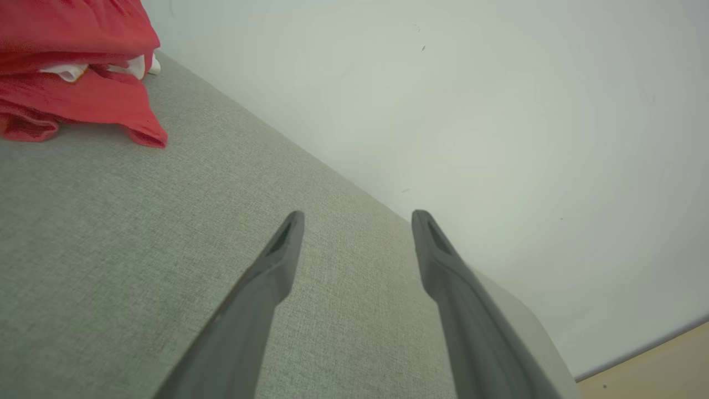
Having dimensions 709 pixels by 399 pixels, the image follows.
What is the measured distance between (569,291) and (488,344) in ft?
3.571

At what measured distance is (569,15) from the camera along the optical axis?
1.596 feet

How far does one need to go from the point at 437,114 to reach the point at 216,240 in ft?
1.712

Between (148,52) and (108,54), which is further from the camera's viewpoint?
(148,52)

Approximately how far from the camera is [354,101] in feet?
1.857

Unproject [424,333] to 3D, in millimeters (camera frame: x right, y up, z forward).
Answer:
(78, -137, 300)

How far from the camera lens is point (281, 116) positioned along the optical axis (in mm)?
577

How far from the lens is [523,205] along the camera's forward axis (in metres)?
0.702

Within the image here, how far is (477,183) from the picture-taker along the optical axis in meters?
0.668

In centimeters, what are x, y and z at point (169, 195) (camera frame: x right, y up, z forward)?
(-15.1, 1.3, 21.7)

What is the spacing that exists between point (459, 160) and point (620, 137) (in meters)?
0.389

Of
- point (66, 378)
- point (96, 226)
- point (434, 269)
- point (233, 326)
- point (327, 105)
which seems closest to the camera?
point (233, 326)

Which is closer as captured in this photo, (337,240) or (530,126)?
(337,240)

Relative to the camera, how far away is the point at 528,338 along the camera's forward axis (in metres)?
0.505

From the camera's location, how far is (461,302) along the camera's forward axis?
0.235 ft

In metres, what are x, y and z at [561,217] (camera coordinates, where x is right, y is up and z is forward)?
(0.566, -0.016, 0.725)

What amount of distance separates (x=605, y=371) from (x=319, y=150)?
5.277 ft

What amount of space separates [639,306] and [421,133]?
108.7 centimetres

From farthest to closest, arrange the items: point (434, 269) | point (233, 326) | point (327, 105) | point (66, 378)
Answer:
point (327, 105) → point (66, 378) → point (434, 269) → point (233, 326)

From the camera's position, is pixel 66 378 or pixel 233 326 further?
pixel 66 378

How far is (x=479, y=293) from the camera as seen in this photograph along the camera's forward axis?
7.1cm

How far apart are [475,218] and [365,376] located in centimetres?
60.1

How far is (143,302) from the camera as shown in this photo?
159 millimetres
